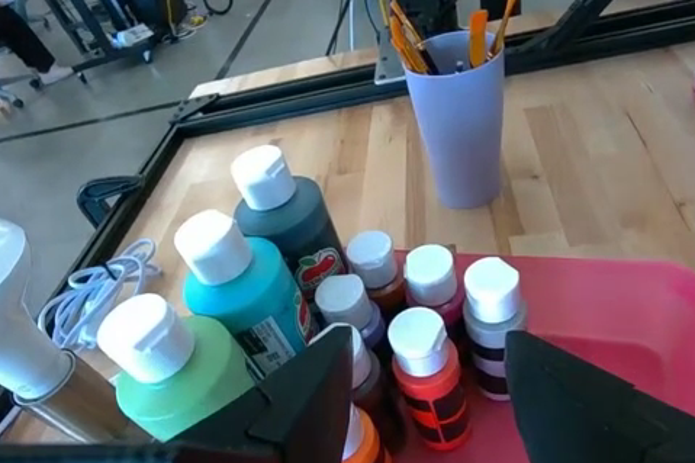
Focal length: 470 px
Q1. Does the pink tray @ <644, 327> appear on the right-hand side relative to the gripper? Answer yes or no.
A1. yes

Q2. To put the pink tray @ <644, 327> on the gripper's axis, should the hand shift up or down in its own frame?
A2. down

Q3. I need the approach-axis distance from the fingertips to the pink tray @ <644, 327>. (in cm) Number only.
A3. 16.2

